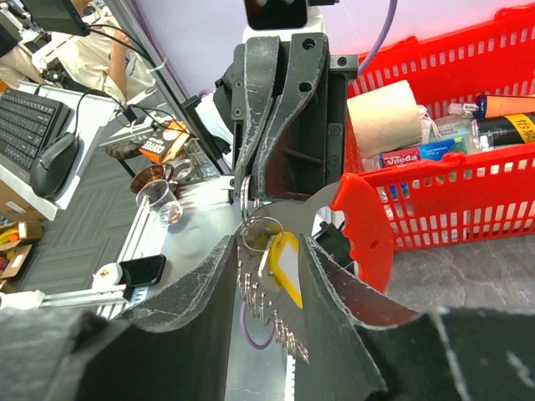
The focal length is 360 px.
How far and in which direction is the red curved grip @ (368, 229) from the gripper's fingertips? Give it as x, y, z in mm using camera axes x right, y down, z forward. 63, 0, 78
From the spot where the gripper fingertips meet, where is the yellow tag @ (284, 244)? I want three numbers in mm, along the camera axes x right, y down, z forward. 8, 3, 19
